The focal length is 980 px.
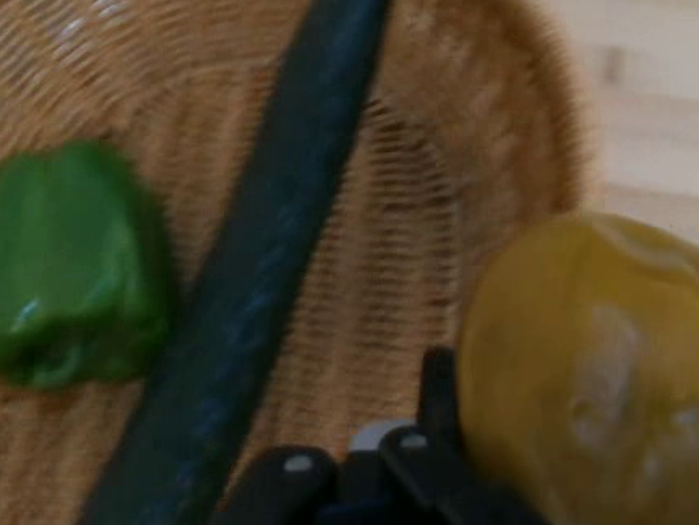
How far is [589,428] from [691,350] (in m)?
0.020

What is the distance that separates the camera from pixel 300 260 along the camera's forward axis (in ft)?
1.123

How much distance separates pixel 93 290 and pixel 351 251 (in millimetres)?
109

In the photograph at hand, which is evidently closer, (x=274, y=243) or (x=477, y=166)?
(x=274, y=243)

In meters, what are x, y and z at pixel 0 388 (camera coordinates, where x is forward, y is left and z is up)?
(0.375, 0.128, -0.046)

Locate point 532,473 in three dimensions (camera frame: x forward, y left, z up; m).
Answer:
(0.140, -0.026, -0.030)

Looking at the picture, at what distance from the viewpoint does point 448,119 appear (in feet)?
1.335

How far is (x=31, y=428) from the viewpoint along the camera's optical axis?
37.1cm

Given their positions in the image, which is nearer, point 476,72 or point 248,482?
point 248,482

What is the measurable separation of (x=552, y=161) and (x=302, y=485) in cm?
23.7

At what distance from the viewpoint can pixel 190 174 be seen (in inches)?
16.22

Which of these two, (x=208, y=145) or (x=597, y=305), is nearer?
(x=597, y=305)

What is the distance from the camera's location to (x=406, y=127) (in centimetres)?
41.2

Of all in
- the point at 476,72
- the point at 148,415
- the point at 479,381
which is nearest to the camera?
the point at 479,381

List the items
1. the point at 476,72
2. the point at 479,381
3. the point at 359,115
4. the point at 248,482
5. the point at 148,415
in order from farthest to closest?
1. the point at 476,72
2. the point at 359,115
3. the point at 148,415
4. the point at 479,381
5. the point at 248,482

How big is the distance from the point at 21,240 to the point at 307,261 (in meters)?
0.094

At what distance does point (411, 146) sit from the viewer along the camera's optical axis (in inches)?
16.08

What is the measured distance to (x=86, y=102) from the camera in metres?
0.422

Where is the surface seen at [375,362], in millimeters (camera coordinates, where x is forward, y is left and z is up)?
(374, -10, -38)

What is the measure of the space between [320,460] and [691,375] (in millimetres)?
54

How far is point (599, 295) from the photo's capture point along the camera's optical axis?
5.77 inches

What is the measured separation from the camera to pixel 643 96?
16.51 inches

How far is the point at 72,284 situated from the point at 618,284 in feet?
0.716
